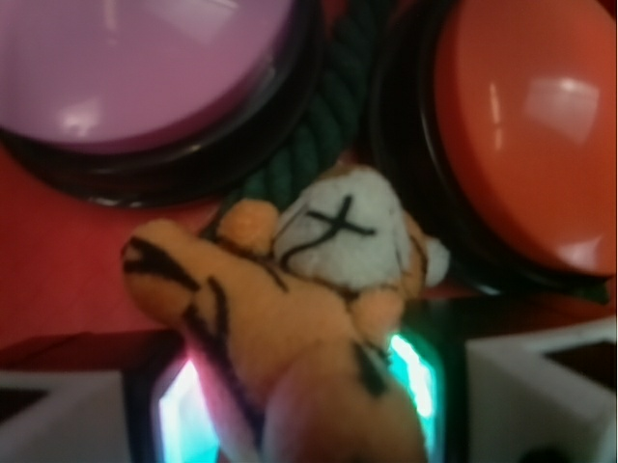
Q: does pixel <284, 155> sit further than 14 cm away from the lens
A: No.
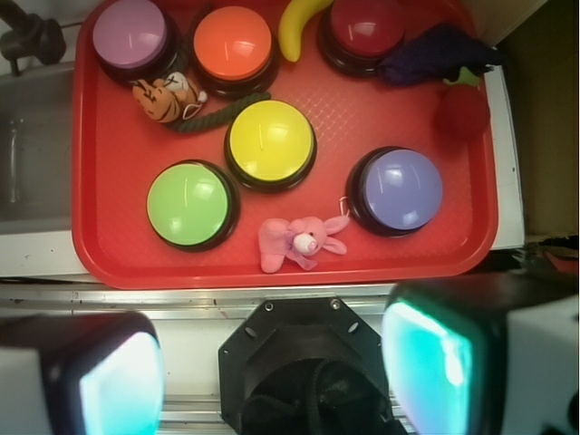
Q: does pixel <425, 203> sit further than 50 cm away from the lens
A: No.
